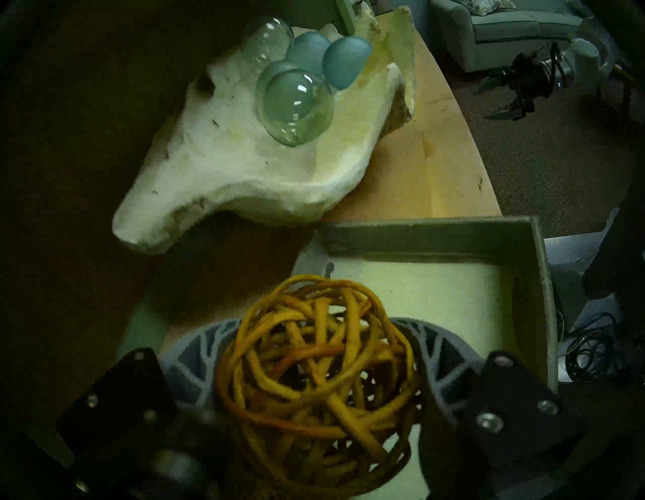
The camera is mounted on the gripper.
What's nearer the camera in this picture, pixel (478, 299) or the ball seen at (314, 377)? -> ball seen at (314, 377)
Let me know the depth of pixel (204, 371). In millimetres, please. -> 75
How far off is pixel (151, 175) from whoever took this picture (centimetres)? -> 24.2
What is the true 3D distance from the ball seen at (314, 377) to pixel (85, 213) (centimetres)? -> 36.7
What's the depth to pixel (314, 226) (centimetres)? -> 26.8
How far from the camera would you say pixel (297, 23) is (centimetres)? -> 51.0
